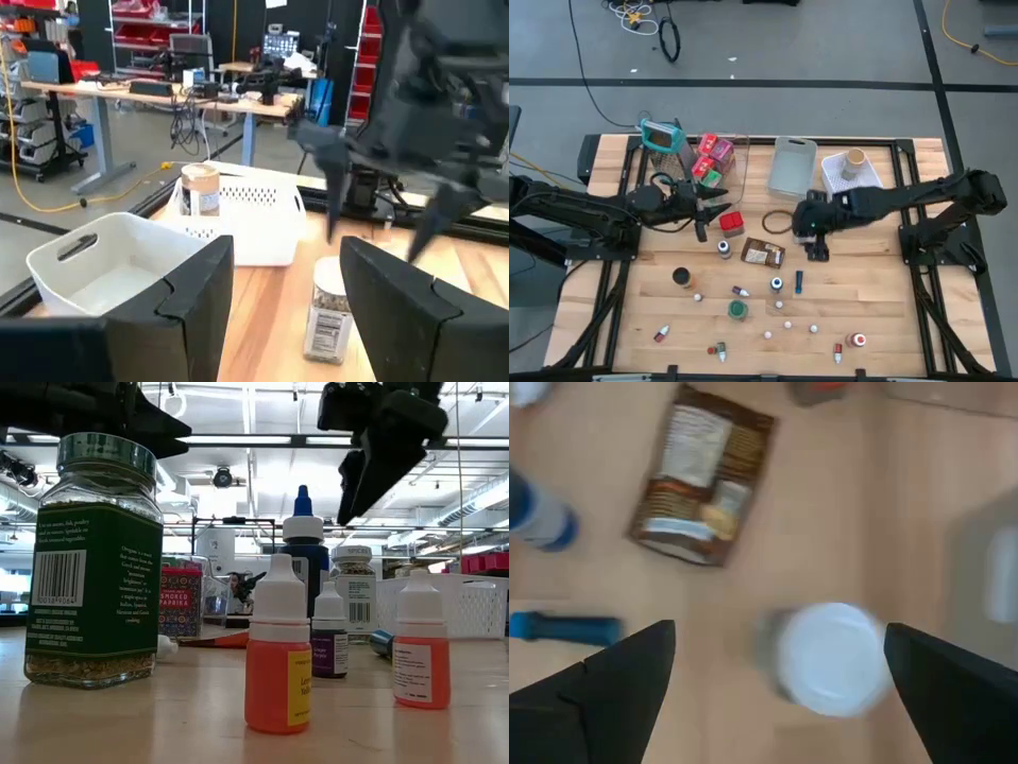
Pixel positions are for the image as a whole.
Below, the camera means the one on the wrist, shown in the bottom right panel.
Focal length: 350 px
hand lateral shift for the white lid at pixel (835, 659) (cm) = right: 2
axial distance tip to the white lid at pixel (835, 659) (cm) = 2
